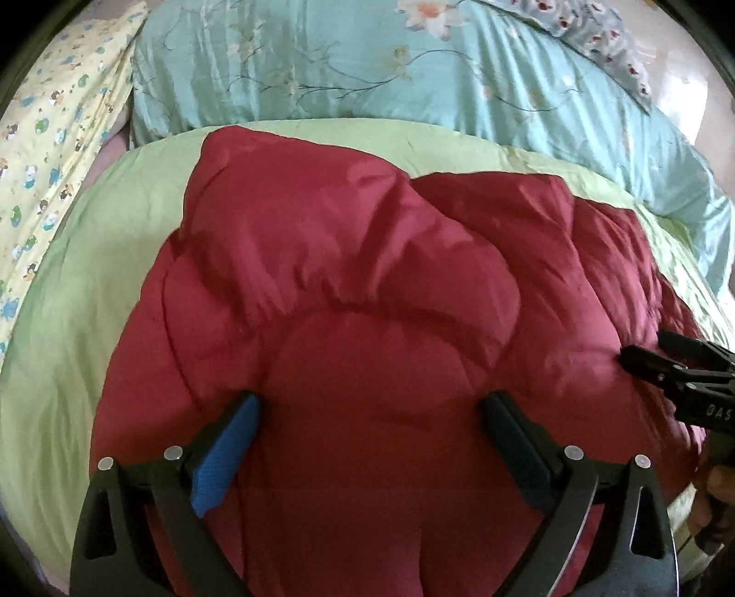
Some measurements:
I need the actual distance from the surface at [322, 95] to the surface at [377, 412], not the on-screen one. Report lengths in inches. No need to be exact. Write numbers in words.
Twenty-two inches
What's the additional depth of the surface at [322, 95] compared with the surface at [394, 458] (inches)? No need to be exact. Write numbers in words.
Fourteen inches
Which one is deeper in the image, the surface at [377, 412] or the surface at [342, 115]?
The surface at [342, 115]
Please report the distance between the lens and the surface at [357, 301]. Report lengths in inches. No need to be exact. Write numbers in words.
Five inches
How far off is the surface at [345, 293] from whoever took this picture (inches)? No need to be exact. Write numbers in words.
Five inches
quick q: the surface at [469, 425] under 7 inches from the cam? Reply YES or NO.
YES
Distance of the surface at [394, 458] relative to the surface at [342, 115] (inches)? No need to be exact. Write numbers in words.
Twenty-three inches
